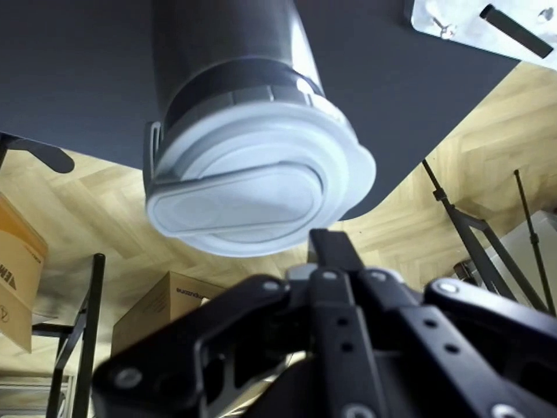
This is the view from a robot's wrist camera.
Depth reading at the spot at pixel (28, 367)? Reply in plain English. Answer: Along the camera's viewing axis, the spot at pixel (28, 367) is 222 cm out.
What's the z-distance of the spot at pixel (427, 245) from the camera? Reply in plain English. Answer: The z-distance from the camera to the spot at pixel (427, 245) is 201 cm.
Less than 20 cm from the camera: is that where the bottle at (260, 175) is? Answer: yes
